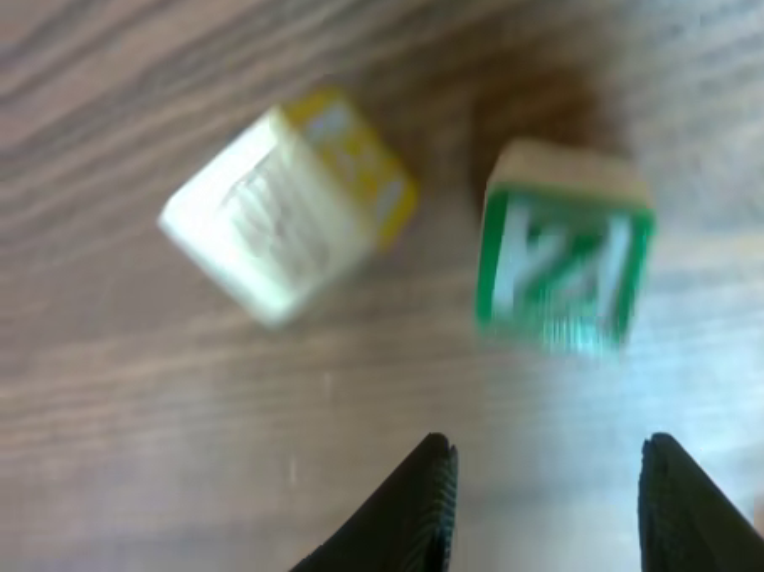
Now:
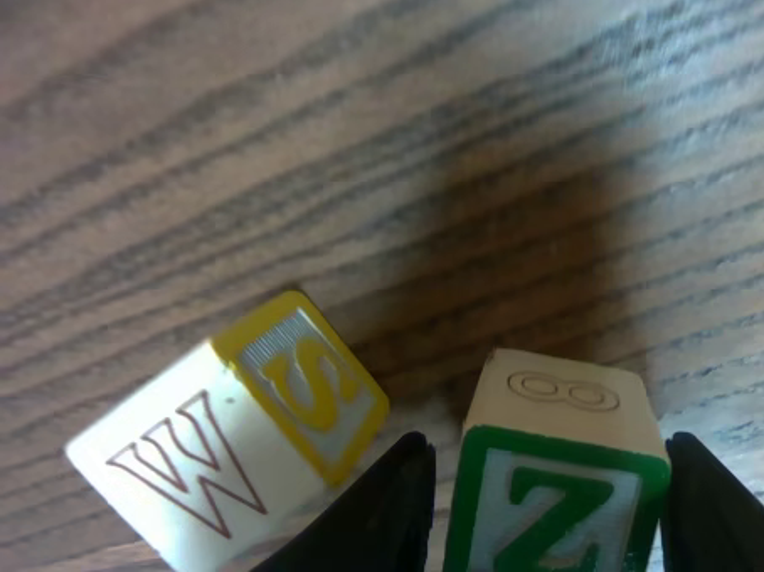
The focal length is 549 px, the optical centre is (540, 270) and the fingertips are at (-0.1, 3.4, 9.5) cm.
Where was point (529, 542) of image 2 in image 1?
[542, 273]
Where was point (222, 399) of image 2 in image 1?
[292, 157]
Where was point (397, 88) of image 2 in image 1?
out of view
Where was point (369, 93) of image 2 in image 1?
out of view
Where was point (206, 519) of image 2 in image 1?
[287, 260]
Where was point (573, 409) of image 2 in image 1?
[577, 174]
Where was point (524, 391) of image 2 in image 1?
[537, 161]
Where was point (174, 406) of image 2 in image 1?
[255, 161]
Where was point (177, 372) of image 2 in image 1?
[254, 133]
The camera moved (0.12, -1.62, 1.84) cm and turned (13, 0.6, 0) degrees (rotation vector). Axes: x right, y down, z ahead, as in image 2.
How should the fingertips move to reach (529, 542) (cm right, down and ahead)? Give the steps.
Same point in image 1: (542, 273)
Lens distortion: small
With the camera's turn undone = (542, 273) rotated by (-13, -0.6, 0) degrees = (536, 400)
Shift in y = 400 − 542 = -142 px
Pixels from centre = 400 − 270 = 130 px
Depth = (focal length × move down − pixels from centre × move ahead) ÷ shift = (549 × (-1.62) − 130 × 1.84) ÷ (-142) = (-889.38 − 239.2) ÷ (-142) = -1128.58 ÷ (-142) = 7.9 cm
Right of the camera = (x − centre x) × depth ÷ focal length = (529 − 540) × 7.9 ÷ 549 = -0.2 cm
Down from the camera = (y − centre y) × depth ÷ focal length = (542 − 270) × 7.9 ÷ 549 = 3.9 cm
From the fingertips = (right, down, depth) − fingertips = (-0.2, 3.9, 7.9) − (-0.1, 3.4, 9.5) = (-0.1, 0.5, -1.6) cm
If I closed now, would that point be between the fingertips? yes
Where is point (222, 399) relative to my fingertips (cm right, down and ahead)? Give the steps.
Same point in image 1: (292, 157)
Lens distortion: small
With the camera's turn undone = (292, 157) rotated by (-13, -0.6, 0) degrees = (290, 283)
Shift in y = 283 − 399 = -116 px
Pixels from centre = 283 − 270 = 13 px
Depth = (focal length × move down − pixels from centre × move ahead) ÷ shift = (549 × (-1.62) − 13 × 1.84) ÷ (-116) = (-889.38 − 23.92) ÷ (-116) = -913.3 ÷ (-116) = 7.9 cm
Right of the camera = (x − centre x) × depth ÷ focal length = (222 − 540) × 7.9 ÷ 549 = -4.6 cm
Down from the camera = (y − centre y) × depth ÷ focal length = (399 − 270) × 7.9 ÷ 549 = 1.9 cm
From the fingertips = (right, down, depth) − fingertips = (-4.6, 1.9, 7.9) − (-0.1, 3.4, 9.5) = (-4.5, -1.5, -1.6) cm
If I closed now, would that point be between the fingertips? no
